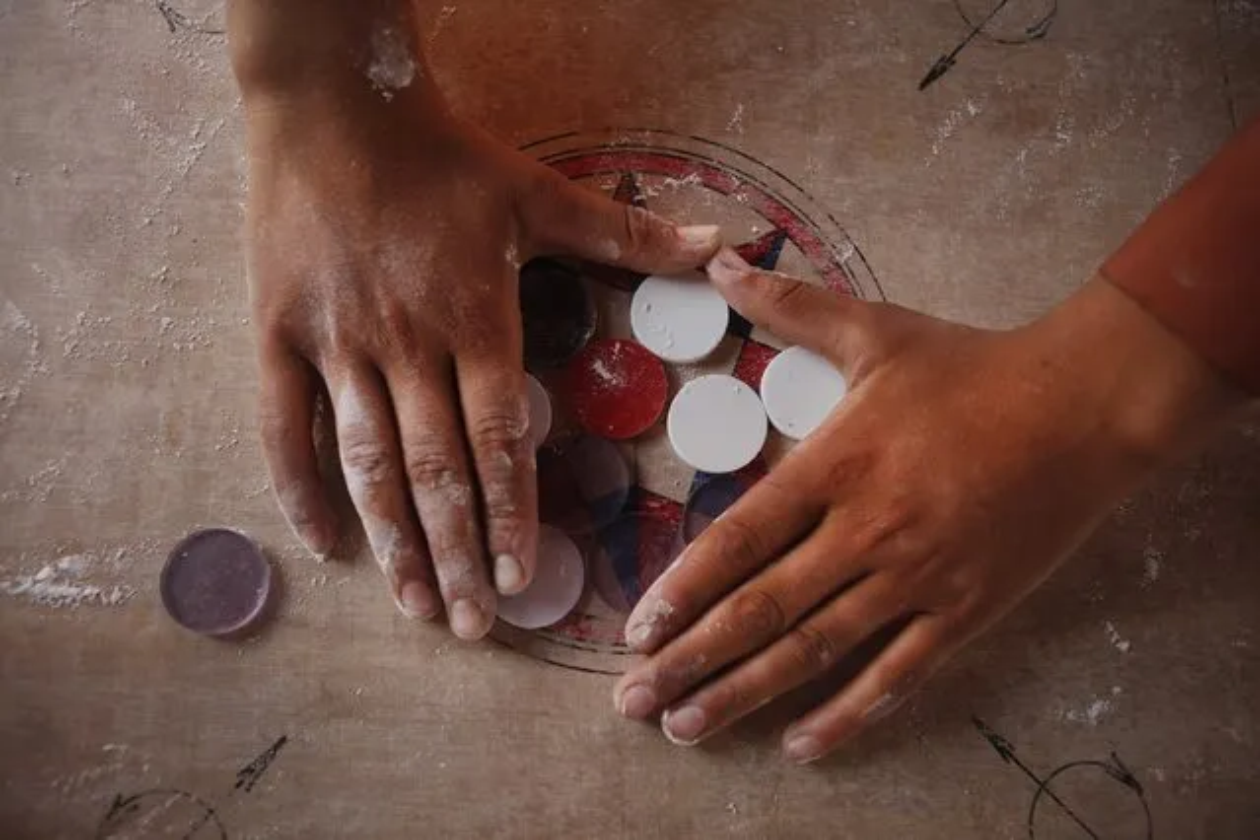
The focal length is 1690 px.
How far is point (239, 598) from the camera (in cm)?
53.5
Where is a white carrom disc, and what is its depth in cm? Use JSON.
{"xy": [549, 584], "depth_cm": 53.5}
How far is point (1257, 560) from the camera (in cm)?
55.3
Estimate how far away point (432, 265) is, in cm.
51.9
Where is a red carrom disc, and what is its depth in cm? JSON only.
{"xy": [616, 389], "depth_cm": 55.3}
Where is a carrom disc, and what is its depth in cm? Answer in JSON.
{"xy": [215, 582], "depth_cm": 53.7}
